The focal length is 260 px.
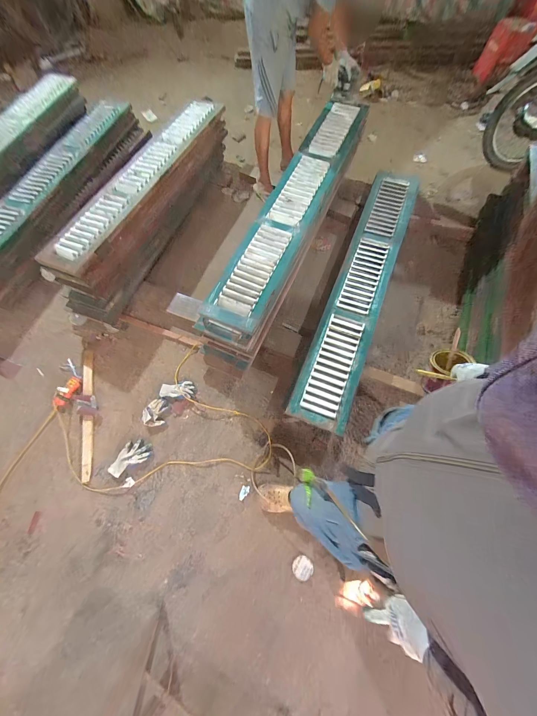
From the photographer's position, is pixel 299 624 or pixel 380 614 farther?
pixel 299 624

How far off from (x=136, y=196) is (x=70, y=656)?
207.7cm

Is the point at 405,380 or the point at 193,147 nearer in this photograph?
the point at 405,380

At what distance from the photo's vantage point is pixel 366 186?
1979 mm

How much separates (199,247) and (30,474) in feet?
5.15

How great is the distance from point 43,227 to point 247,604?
223.7cm

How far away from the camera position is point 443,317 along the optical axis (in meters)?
1.53

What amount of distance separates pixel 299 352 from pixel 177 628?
4.255ft

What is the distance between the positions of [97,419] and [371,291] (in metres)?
1.59

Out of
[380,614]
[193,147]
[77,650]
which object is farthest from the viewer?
[193,147]

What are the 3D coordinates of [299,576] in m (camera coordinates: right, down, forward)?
(0.129, 0.898, 1.067)

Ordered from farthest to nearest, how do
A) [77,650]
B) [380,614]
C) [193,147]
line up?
[193,147]
[77,650]
[380,614]

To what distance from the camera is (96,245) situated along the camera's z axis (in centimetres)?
130.6

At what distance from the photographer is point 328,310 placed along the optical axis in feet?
4.52

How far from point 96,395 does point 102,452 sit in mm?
291

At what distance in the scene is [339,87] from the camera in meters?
1.66

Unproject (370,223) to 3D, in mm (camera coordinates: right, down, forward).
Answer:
(640, -842, 1620)

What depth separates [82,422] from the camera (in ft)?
4.32

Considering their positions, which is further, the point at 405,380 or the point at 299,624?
the point at 405,380

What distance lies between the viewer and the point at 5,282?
1487mm

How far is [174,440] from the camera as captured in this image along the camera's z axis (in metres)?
1.31

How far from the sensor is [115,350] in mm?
1500

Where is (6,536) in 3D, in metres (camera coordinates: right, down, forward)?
(-1.143, 0.777, 1.129)
